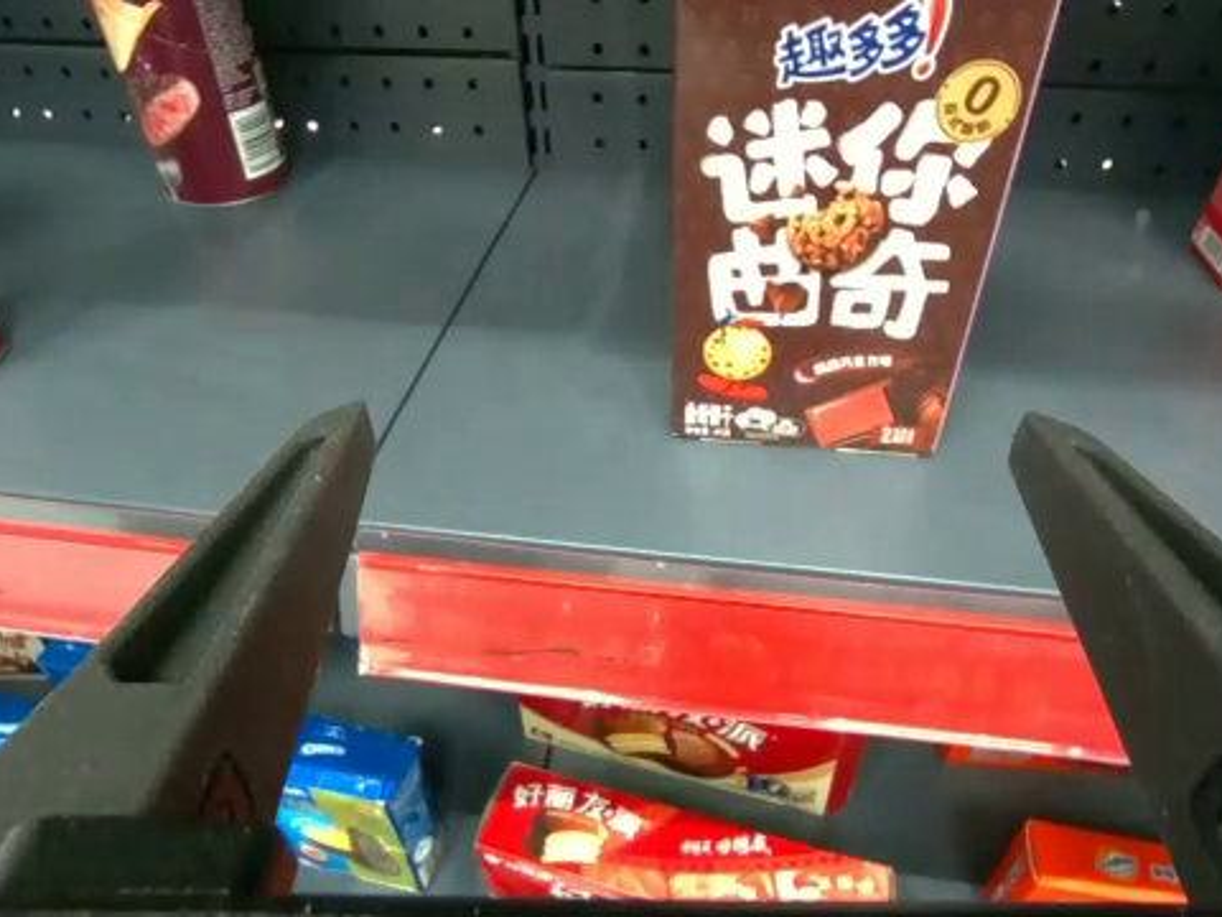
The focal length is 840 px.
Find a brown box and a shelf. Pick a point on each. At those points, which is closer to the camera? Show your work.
Brown box: pixel (864, 217), depth ~ 21.9 cm
Shelf: pixel (467, 383), depth ~ 30.8 cm
Depths: 21.9 < 30.8
Closer to the camera: brown box
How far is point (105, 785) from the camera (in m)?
0.064
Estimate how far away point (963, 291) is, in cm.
23.2
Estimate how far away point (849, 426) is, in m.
0.267
